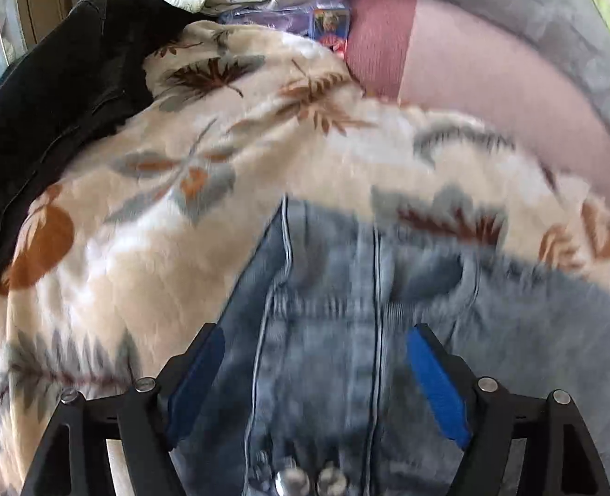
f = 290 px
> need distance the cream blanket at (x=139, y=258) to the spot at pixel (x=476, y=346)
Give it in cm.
20.7
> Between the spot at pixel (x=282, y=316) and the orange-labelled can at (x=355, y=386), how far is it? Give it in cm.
Not in view.
